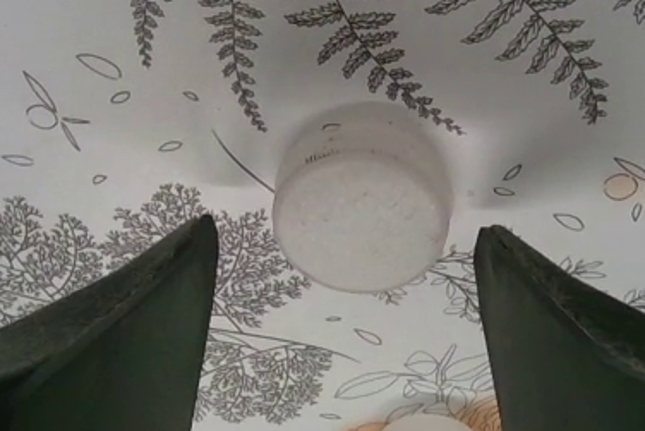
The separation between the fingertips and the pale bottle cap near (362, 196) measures 1.3 cm.
